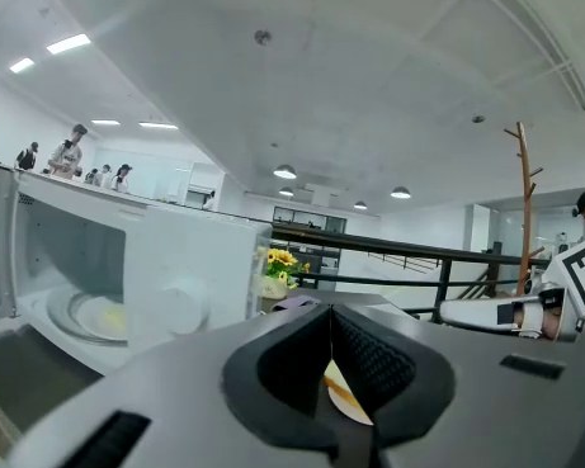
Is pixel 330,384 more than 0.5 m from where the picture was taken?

No

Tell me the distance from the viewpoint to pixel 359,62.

2.0 m

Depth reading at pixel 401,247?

1.0 m

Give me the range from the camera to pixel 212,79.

2.3 m

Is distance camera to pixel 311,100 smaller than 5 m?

Yes

